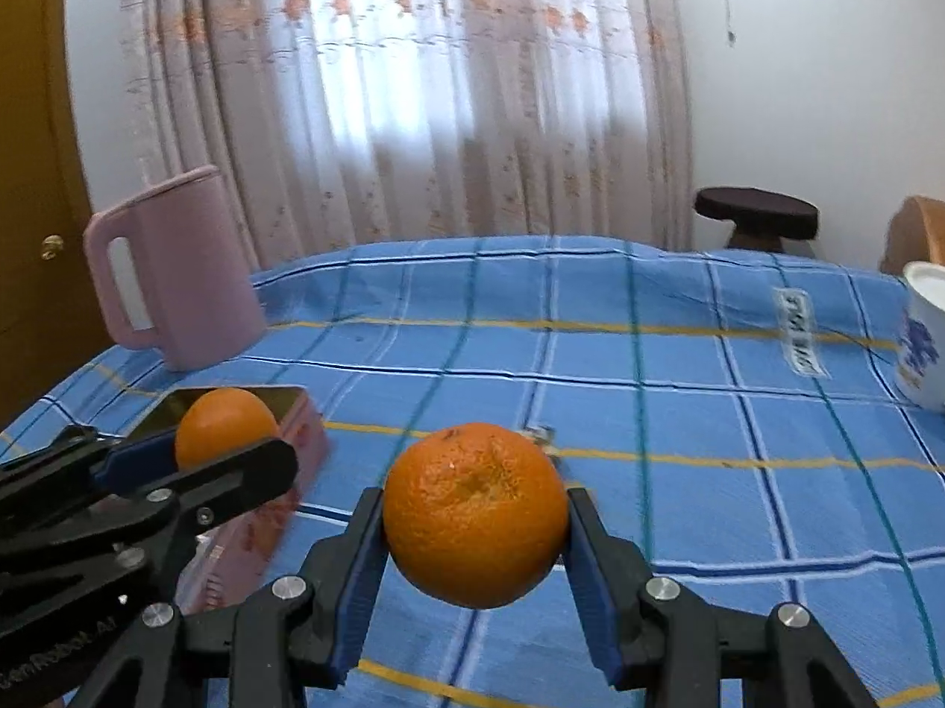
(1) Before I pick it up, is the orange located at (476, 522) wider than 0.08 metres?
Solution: No.
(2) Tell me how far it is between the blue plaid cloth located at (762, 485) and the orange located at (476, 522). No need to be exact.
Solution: 0.21 metres.
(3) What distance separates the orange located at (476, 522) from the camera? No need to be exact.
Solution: 0.09 metres.
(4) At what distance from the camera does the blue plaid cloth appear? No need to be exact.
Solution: 0.22 metres.
